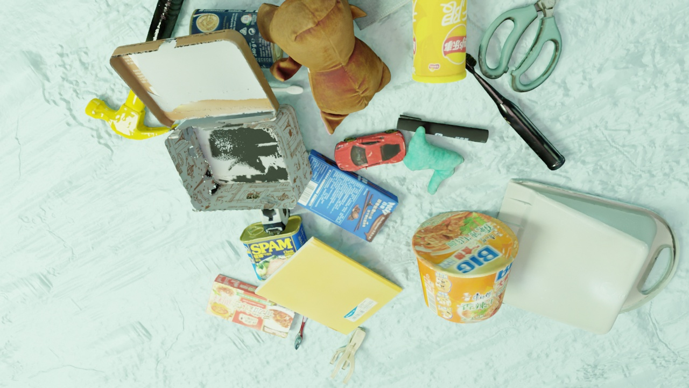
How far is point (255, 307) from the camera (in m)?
0.87
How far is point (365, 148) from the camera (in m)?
0.71
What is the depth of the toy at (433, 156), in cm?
72.6
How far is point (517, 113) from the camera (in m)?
0.68
